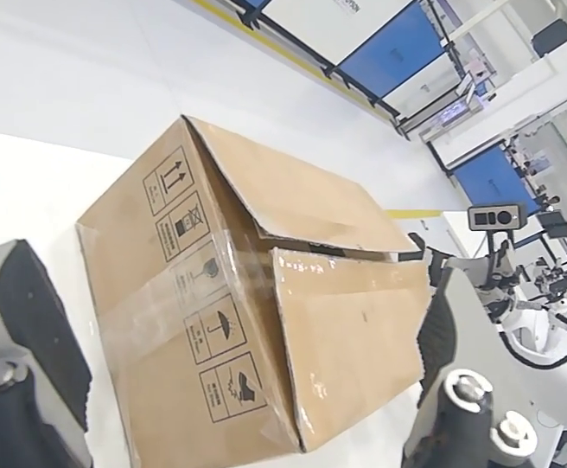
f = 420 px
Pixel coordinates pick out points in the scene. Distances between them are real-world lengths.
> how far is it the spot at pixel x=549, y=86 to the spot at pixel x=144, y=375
666.8cm
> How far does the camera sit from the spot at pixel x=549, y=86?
559.8cm
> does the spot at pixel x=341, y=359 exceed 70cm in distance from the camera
no
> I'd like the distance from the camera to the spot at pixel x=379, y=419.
62.0cm
